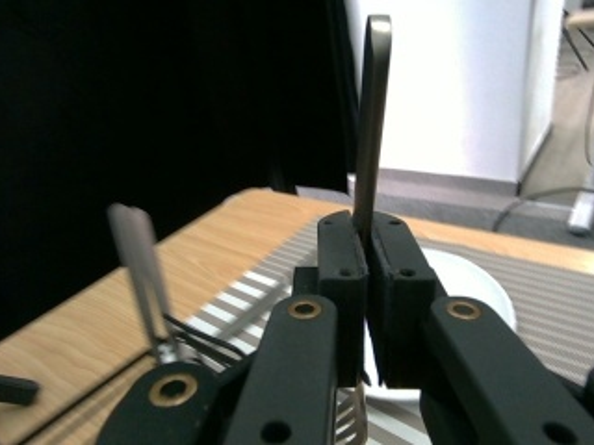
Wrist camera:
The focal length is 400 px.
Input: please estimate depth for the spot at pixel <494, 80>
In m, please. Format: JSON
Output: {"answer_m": 1.488}
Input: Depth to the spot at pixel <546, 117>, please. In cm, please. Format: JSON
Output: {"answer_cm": 193.8}
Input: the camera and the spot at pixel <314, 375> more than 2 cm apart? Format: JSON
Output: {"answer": true}
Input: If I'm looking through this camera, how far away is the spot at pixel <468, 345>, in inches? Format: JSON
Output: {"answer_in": 2.4}
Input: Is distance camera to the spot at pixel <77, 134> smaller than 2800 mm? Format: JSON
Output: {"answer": true}
